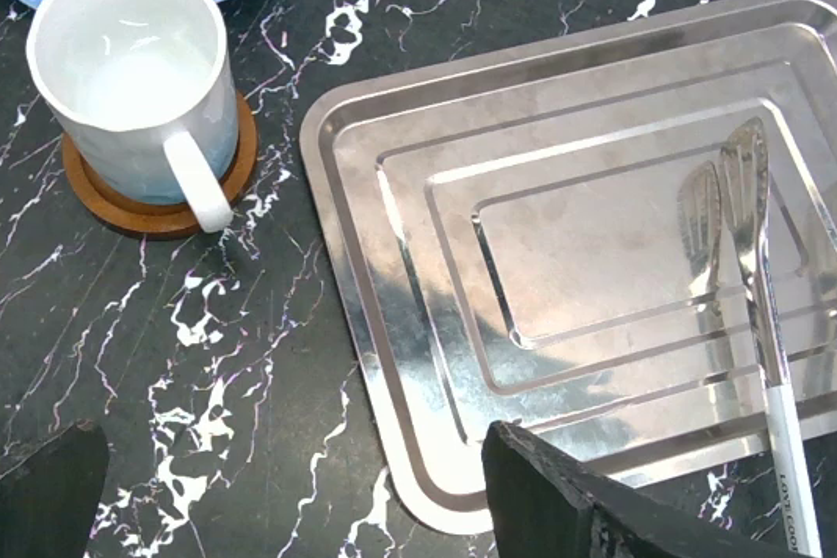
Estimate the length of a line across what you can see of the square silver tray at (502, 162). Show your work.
Actual size ~ 25.7 cm
Edge pixels: (579, 34), (700, 467)
Apparent size = sqrt((700 - 579)**2 + (467 - 34)**2) = 450 px
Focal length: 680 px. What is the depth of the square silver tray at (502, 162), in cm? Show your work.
Depth = focal length * actual size / apparent size = 680 * 25.7 / 450 = 38.8 cm
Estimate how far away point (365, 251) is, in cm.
37.9
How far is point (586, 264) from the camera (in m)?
0.379
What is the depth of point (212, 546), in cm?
34.6
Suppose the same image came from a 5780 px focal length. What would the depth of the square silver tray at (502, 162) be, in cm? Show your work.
Depth = focal length * actual size / apparent size = 5780 * 25.7 / 450 = 330.1 cm
